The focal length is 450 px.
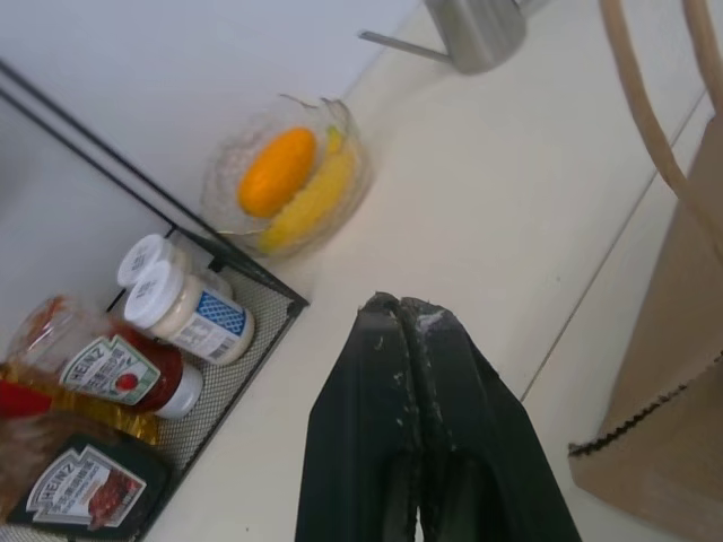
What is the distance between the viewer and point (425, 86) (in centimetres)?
47.2

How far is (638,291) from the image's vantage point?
23.1 cm

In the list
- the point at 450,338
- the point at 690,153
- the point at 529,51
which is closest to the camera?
the point at 450,338

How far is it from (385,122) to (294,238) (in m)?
0.17

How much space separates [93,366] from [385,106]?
0.39m

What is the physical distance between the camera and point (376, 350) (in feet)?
0.23

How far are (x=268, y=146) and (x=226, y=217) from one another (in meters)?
0.09

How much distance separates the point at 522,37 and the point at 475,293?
11.03 inches

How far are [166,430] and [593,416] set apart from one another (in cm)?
36.2

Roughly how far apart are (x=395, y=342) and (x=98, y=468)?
342mm

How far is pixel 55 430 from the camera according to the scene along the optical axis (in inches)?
11.92

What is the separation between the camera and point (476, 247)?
0.31 metres

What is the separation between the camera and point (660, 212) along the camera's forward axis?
247 millimetres

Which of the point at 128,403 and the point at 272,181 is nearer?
the point at 128,403

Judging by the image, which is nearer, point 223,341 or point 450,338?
point 450,338

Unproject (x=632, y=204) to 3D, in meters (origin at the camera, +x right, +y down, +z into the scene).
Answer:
(0.161, -0.042, 0.259)

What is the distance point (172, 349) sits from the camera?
0.39m

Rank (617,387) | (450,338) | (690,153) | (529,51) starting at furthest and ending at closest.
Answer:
(529,51)
(690,153)
(617,387)
(450,338)

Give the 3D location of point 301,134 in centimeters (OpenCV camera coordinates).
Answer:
(-6.2, -14.9, 46.6)

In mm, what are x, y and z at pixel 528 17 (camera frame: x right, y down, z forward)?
(167, -258, 434)

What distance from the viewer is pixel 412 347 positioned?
0.239ft

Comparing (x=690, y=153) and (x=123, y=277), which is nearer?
(x=690, y=153)

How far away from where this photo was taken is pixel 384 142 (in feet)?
1.50
